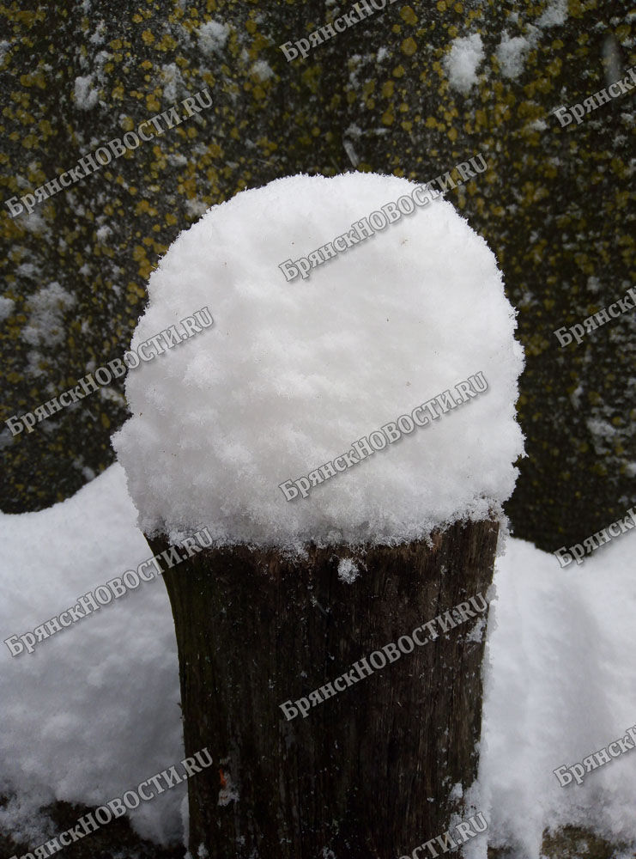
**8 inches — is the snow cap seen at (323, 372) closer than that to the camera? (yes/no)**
no

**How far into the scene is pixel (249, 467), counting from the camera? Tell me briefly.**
Somewhere near 12.9 inches.

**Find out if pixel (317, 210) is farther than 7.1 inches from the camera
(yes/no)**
yes

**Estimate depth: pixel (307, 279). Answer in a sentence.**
That's 13.3 inches.

